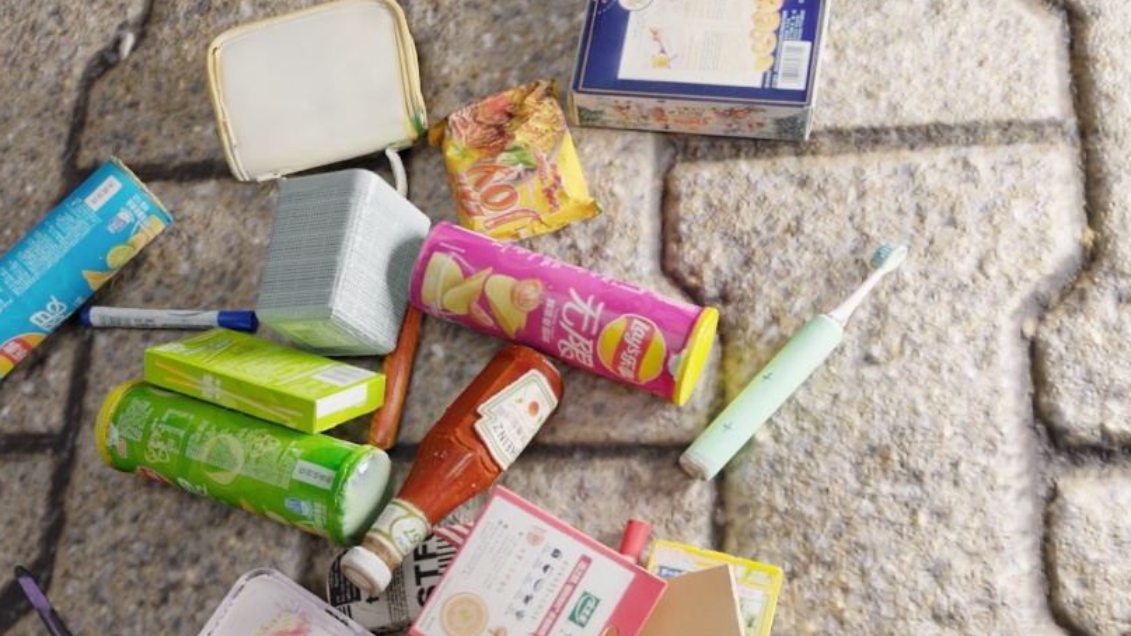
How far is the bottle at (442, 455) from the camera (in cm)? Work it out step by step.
Edges: (547, 358), (348, 580)
Actual span parallel to the image plane ≈ 20.3 cm
Span in the image = √((547 − 348)² + (580 − 358)²) = 298 px
Focal length ≈ 1290 px
Depth = focal length × actual span / span in the image = 1290 × 20.3 / 298 = 87.9 cm
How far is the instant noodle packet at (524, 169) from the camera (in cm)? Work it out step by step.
Edges: (489, 96), (540, 235)
Actual span parallel to the image plane ≈ 11.3 cm
Span in the image = √((540 − 489)² + (235 − 96)²) = 148 px
Depth = focal length × actual span / span in the image = 1290 × 11.3 / 148 = 98.5 cm
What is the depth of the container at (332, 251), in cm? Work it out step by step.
Edges: (347, 169), (347, 355)
Actual span parallel to the image plane ≈ 13.7 cm
Span in the image = 355 − 169 = 186 px
Depth = focal length × actual span / span in the image = 1290 × 13.7 / 186 = 95.0 cm
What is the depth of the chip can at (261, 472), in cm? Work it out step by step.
Edges: (101, 408), (385, 502)
Actual span parallel to the image plane ≈ 21.3 cm
Span in the image = √((385 − 101)² + (502 − 408)²) = 299 px
Depth = focal length × actual span / span in the image = 1290 × 21.3 / 299 = 91.9 cm
